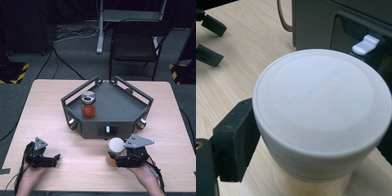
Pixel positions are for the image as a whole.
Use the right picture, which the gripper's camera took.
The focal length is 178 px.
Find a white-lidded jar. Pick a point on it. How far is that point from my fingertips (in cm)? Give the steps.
Where the fingertips would meet: at (312, 108), depth ~ 11.2 cm
White-lidded jar: at (322, 114), depth ~ 6.1 cm
Forward = object depth - fingertip depth = 6.1 - 11.2 = -5.1 cm
Right of the fingertips ~ -0.1 cm
Down from the fingertips ~ -0.1 cm
Total distance = sqrt(forward**2 + right**2 + down**2) = sqrt((-5.1)**2 + (-0.1)**2 + (-0.1)**2) = 5.1 cm
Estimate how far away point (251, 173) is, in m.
0.176
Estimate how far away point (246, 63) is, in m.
0.277
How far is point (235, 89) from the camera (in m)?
0.244
